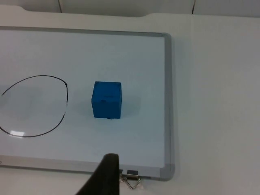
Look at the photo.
More than 38 in between the camera and the blue cube located at (107, 100)?
(A) Yes
(B) No
-> B
Which is nearer to us in this shot, point (94, 45) or point (193, 182)?
(A) point (94, 45)
(B) point (193, 182)
-> B
Please tell me the depth of the metal clip located at (131, 178) as seen from the camera.
(A) 15.6 in
(B) 8.7 in
-> A
Is it more than 20 in from the camera to point (217, 16)?
(A) No
(B) Yes
-> B
How far does the camera sit from point (217, 94)?
(A) 10.4 in
(B) 20.1 in
(C) 5.4 in
-> B
From where the camera sits, does point (204, 70) lie nearer than point (89, 187)?
(A) Yes
(B) No
-> B
